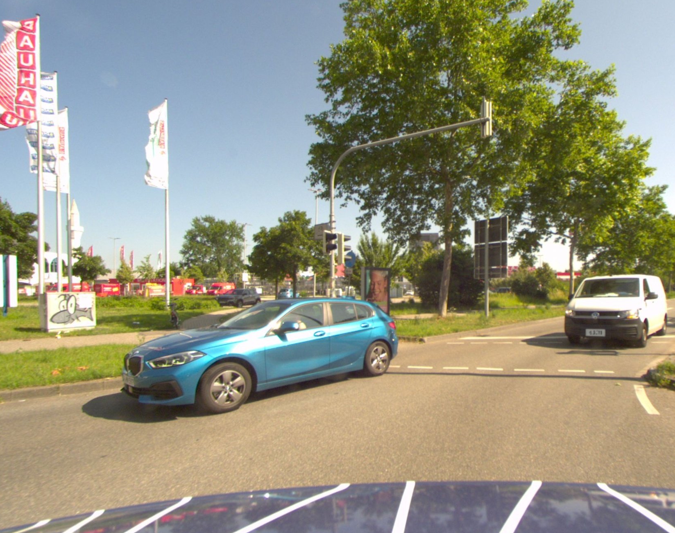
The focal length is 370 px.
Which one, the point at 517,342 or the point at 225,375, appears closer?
the point at 225,375

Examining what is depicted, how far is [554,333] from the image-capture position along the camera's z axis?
1230cm

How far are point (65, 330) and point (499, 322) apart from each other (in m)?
15.4

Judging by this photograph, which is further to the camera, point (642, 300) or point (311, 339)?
point (642, 300)

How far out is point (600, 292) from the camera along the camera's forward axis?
1030 cm

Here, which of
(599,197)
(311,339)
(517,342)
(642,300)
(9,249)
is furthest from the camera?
(9,249)

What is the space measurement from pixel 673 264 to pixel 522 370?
52.4 metres

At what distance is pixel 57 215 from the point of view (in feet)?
70.3

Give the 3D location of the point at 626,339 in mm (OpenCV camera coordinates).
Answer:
(7309, 1821, 8078)

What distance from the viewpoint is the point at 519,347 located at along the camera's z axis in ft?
32.2

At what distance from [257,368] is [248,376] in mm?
172

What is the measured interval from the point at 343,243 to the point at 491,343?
547cm

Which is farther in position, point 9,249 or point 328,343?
point 9,249

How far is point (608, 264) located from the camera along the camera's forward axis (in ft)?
101

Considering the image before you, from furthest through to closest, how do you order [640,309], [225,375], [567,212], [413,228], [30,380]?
[567,212] → [413,228] → [640,309] → [30,380] → [225,375]

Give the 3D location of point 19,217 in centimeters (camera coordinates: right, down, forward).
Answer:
(-2290, -343, 3357)

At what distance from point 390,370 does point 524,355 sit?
404 centimetres

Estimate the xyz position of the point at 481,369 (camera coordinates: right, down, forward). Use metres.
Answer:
(3.02, 2.13, 7.17)

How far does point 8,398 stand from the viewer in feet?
21.0

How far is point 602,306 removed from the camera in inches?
344

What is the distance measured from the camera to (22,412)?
627 cm

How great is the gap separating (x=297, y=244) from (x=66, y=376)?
64.9 feet

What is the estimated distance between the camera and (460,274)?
2663 centimetres
